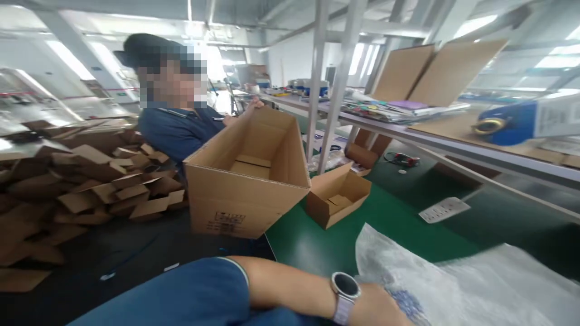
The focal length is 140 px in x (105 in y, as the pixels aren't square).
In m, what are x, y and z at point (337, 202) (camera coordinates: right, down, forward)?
(0.238, 0.235, 0.671)

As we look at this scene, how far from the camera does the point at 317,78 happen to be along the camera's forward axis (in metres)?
0.538

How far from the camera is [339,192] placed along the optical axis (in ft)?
2.300

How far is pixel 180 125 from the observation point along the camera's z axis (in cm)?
56.5

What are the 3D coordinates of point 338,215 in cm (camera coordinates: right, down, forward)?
(19.7, 26.3, 55.2)

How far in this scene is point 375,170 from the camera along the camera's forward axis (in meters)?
0.943

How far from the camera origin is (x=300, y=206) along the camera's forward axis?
0.652m

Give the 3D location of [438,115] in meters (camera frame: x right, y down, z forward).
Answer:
(0.414, -0.181, 0.388)

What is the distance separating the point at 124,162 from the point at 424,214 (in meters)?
2.978

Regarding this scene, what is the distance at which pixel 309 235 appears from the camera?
656 mm

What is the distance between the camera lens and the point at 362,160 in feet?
2.749

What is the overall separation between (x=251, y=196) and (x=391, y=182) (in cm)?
85.8

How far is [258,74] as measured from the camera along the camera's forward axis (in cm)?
151.9

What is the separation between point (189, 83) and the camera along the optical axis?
3.370 feet
